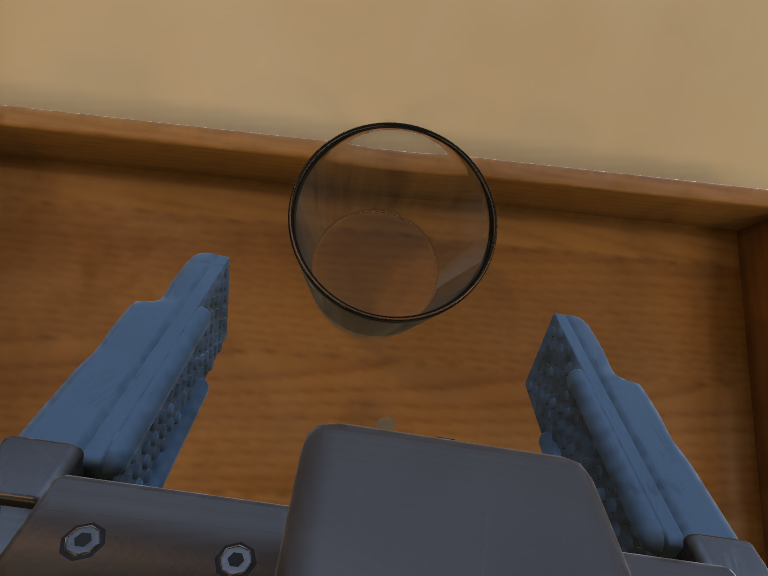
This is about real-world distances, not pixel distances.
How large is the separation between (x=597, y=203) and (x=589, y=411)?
0.201 m

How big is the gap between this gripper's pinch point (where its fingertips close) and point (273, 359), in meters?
0.130

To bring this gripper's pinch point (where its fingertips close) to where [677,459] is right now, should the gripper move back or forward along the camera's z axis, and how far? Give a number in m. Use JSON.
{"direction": "back", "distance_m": 0.051}

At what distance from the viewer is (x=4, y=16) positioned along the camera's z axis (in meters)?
0.304

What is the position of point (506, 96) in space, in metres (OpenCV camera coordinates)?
(0.077, -0.121, 0.329)

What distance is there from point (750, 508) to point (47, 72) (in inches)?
18.15

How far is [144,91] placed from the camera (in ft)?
0.996

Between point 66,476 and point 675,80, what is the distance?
1.306 feet

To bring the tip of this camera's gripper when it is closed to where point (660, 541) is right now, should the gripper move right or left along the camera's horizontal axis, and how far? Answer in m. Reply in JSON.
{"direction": "right", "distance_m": 0.047}

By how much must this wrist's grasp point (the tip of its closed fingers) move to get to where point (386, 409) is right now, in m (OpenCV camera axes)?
(0.000, 0.052, 0.114)

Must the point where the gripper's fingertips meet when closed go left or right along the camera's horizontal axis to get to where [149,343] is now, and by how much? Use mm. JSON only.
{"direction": "left", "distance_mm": 49}

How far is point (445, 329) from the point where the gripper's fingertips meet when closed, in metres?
0.131

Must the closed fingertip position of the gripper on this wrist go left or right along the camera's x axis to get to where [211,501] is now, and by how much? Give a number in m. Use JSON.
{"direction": "left", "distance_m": 0.024}

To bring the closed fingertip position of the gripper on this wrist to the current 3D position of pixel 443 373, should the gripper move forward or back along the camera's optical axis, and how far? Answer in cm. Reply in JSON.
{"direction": "forward", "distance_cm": 12.1}

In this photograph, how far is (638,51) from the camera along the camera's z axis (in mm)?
347

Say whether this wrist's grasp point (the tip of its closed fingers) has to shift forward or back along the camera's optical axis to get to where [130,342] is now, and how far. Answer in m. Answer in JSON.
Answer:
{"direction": "back", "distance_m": 0.051}

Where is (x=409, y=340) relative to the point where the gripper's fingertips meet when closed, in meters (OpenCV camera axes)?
(0.013, 0.017, 0.123)

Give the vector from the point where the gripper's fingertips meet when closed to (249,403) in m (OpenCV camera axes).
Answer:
(-0.069, 0.048, 0.107)

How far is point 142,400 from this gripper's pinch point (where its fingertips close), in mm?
78

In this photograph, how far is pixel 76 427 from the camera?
86mm
